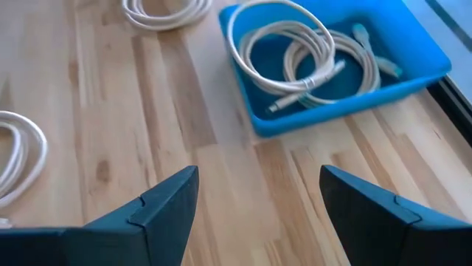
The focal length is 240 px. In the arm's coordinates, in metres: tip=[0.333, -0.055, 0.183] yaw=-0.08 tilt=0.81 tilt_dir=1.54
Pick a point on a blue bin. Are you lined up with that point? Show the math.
Blue bin: pixel (412, 51)
Going straight down, the gripper lands at: (257, 219)
Gap right in the image ≈ 0.221 m
Gap up in the image ≈ 0.214 m
Image right, in the arm's axes = (cos(yaw), sin(yaw)) = (cos(-0.08), sin(-0.08)) = (0.997, -0.080)
Image up, in the arm's axes = (-sin(yaw), cos(yaw)) = (0.080, 0.997)
Move = gap right × image right + gap up × image up = 0.221 × (0.997, -0.080) + 0.214 × (0.080, 0.997) = (0.237, 0.196) m
Goal = tip + move = (0.333, -0.055) + (0.237, 0.196) = (0.570, 0.141) m
Distance to move = √(0.237² + 0.196²) = 0.308 m
Lined up (within 0.02 m)? 0.308 ≥ 0.02, so no
